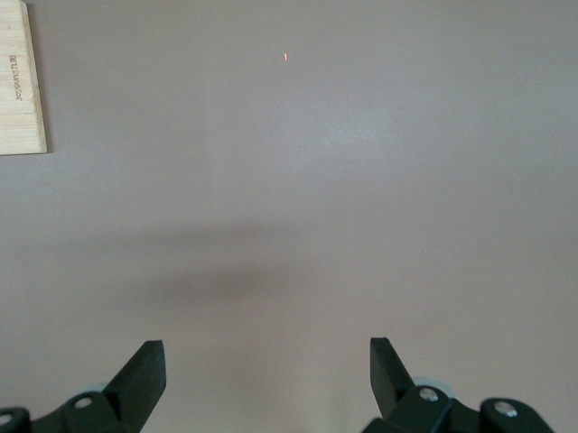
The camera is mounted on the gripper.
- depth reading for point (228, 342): 0.642 meters
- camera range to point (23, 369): 0.646 meters
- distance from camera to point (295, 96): 0.587 meters
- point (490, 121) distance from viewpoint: 0.593 meters
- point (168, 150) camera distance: 0.597 meters
